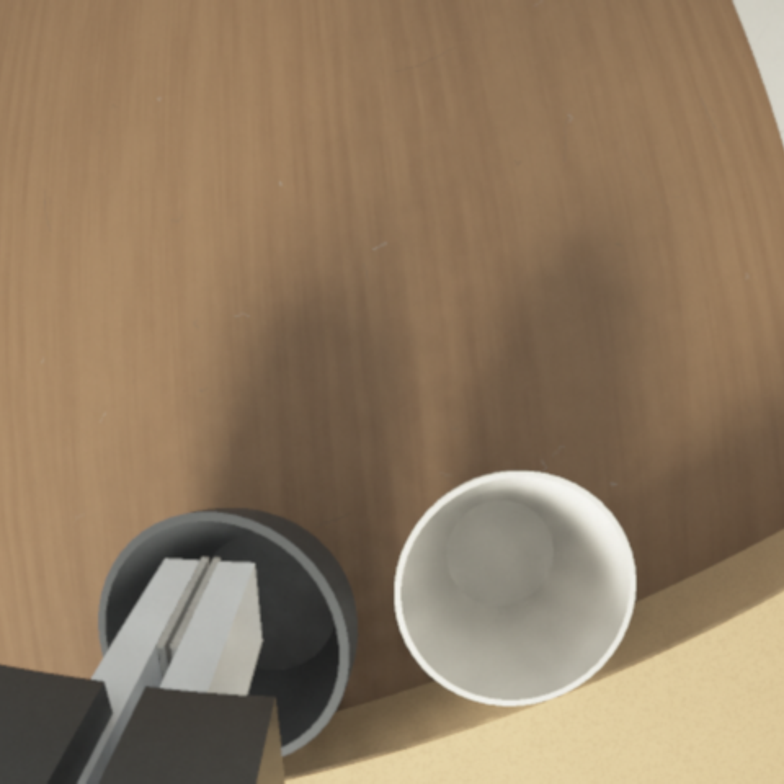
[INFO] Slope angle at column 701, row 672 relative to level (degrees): 0
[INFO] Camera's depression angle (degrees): 83
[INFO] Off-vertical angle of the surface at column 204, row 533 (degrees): 16
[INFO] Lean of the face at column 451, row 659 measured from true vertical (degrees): 6
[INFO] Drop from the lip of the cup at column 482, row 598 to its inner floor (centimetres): 5.3
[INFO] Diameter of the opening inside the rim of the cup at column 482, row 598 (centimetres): 5.2
